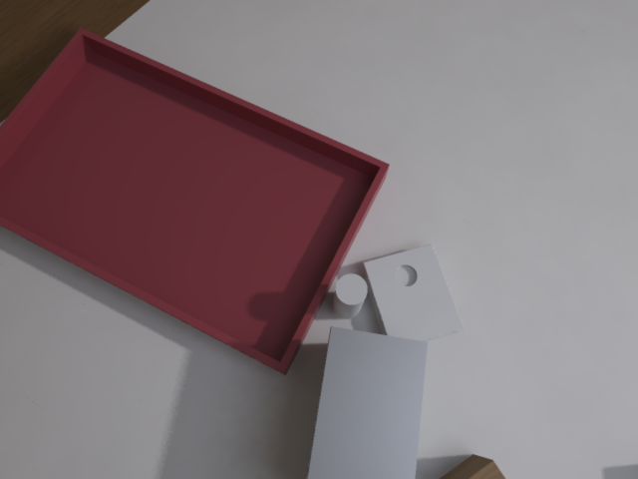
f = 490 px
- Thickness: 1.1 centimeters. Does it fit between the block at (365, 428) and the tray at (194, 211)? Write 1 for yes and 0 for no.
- 1
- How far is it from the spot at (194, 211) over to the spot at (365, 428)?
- 21.0 centimeters
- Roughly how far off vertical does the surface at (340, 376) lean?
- 90°
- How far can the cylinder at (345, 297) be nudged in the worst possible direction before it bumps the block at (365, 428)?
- 1.9 centimeters
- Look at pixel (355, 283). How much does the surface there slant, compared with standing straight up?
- 90°
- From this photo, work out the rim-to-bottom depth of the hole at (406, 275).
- 0.4 centimeters
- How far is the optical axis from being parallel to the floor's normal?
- 19°
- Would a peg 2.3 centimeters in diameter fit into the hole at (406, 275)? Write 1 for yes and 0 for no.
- 0
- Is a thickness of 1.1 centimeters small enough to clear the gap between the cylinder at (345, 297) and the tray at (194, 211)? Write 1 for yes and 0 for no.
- 0
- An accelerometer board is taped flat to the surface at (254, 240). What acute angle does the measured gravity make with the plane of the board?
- 90°
